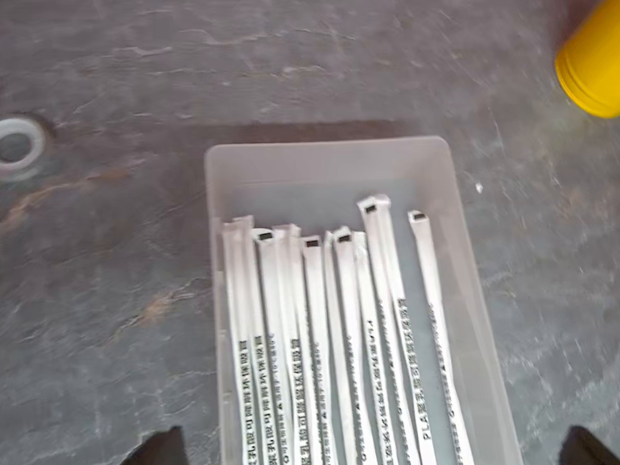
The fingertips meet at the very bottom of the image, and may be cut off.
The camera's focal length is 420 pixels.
### I want to know how far the straws located at (339, 359) is from the camera. Answer in a sentence.
That's 294 millimeters.

### In the direction the fingers point, how far is the storage box located at (330, 170) ahead of the jaws? Tell me briefly.
About 248 millimeters along the axis.

### Side offset from my fingertips to the storage box located at (330, 170)? Tell me briefly.
Estimate: 29 millimeters left.

### left/right distance from the fingertips to the straws located at (339, 359)
Tell me briefly.
Probably 20 millimeters left.

